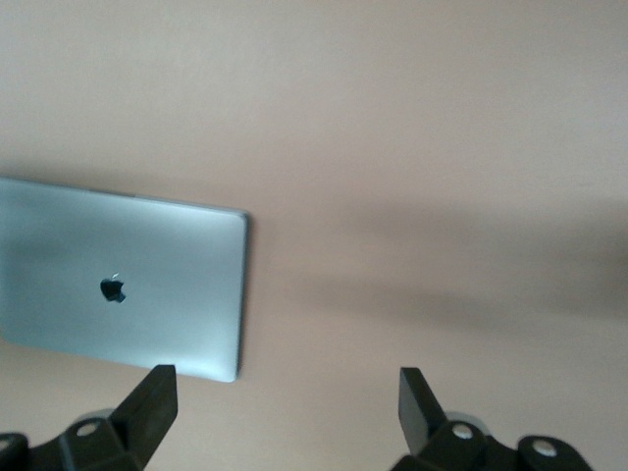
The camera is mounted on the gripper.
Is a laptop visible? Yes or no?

Yes.

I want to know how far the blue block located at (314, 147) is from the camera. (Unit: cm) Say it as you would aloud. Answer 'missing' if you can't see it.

missing

